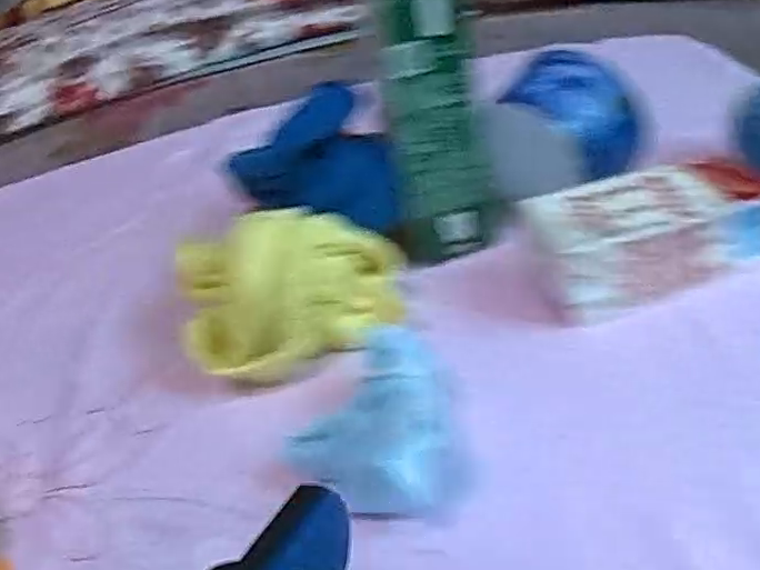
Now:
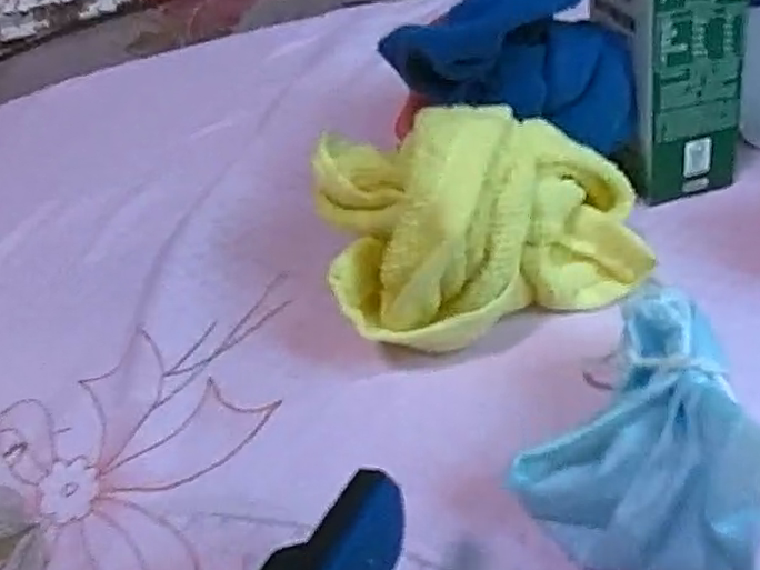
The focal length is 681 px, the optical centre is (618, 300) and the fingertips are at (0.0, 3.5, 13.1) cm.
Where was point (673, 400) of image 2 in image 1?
[380, 400]
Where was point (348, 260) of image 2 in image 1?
[194, 324]
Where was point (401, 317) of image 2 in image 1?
[230, 359]
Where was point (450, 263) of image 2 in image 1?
[257, 321]
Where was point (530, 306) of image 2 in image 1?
[326, 347]
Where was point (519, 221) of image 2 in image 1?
[300, 288]
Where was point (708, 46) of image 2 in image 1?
[451, 142]
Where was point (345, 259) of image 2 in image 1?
[192, 324]
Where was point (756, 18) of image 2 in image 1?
[498, 112]
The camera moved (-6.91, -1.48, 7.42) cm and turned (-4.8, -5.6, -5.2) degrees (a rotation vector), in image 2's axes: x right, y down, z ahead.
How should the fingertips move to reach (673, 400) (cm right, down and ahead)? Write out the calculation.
In image 1: (380, 400)
Lens distortion: too large to triangulate
Depth ~ 14.3 cm
Right of the camera = (x - centre x) * depth / focal length = (673 - 618) * 14.3 / 681 = 1.2 cm
Down from the camera = (y - centre y) * depth / focal length = (400 - 300) * 14.3 / 681 = 2.1 cm
From the fingertips = (right, down, depth) - fingertips = (1.2, 2.1, 14.3) - (0.0, 3.5, 13.1) = (1.2, -1.4, 1.2) cm
Is that point where the fingertips would close? no
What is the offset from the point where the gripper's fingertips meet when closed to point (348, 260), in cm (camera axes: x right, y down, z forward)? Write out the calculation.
In image 1: (194, 324)
Lens distortion: too large to triangulate
Depth ~ 17.3 cm
Right of the camera ~ -7.3 cm
Down from the camera ~ -1.1 cm
From the fingertips = (right, down, depth) - fingertips = (-7.3, -1.1, 17.3) - (0.0, 3.5, 13.1) = (-7.3, -4.6, 4.2) cm
Is that point where the fingertips would close? no
